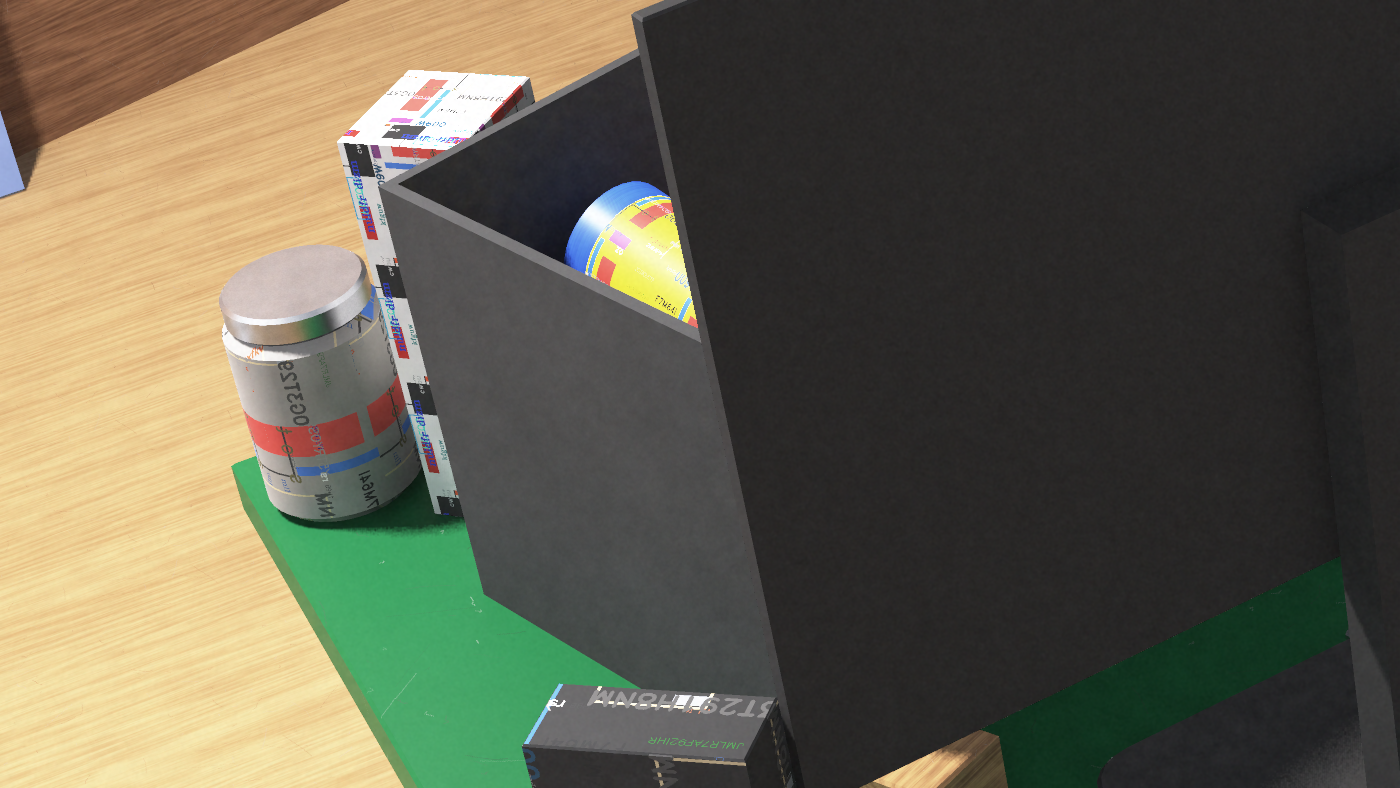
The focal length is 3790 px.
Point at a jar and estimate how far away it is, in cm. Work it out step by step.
Pixel: (318, 383)
Edges: (281, 250), (353, 517)
Size in the image = √((353 - 281)² + (517 - 250)²) = 277 px
Real size ≈ 13.4 cm
Distance from the camera = focal length · real size / size in the image = 3790 · 13.4 / 277 = 183.3 cm
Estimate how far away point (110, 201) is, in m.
3.960
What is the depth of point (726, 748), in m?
1.352
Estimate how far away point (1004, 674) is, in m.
1.401
